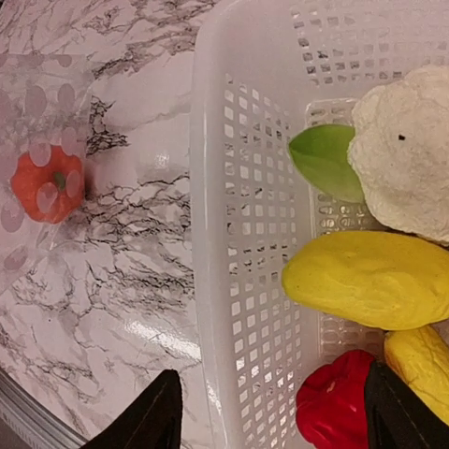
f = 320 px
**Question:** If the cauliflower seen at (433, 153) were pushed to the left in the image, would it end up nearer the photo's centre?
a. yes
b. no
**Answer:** a

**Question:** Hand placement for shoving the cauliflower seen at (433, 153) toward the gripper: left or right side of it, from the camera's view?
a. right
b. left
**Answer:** a

